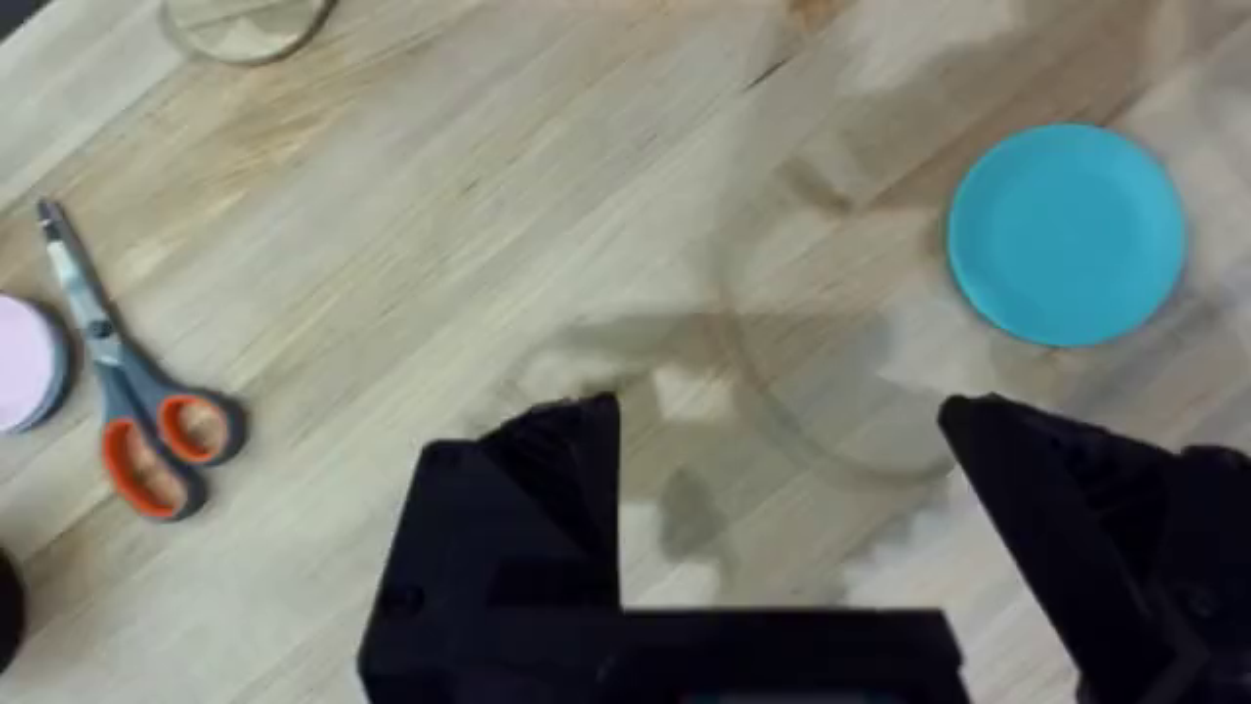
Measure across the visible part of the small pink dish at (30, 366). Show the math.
Actual size ≈ 7.1 cm
Opposite edges: (39, 302), (39, 425)
Size in the image = 425 − 302 = 123 px
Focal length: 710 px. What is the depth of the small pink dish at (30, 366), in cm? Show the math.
Depth = focal length × actual size ÷ size in the image = 710 × 7.1 ÷ 123 = 41.0 cm
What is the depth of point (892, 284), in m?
0.38
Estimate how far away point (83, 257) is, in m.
0.42
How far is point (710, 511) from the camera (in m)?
0.38
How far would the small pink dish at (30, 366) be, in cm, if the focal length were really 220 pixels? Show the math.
Depth = focal length × actual size ÷ size in the image = 220 × 7.1 ÷ 123 = 12.7 cm
